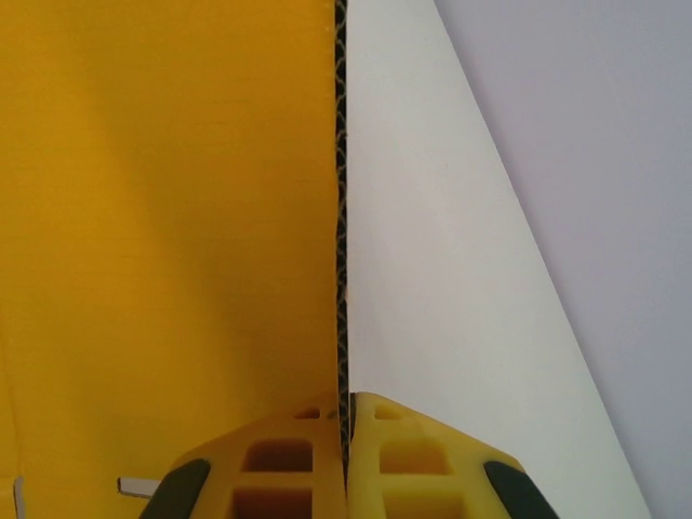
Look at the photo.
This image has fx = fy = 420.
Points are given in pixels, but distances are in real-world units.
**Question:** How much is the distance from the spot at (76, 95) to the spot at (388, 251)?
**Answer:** ~22.7 centimetres

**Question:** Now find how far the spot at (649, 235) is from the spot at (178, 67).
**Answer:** Around 44.8 centimetres, point to point.

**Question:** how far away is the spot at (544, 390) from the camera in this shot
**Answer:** 41.6 centimetres.

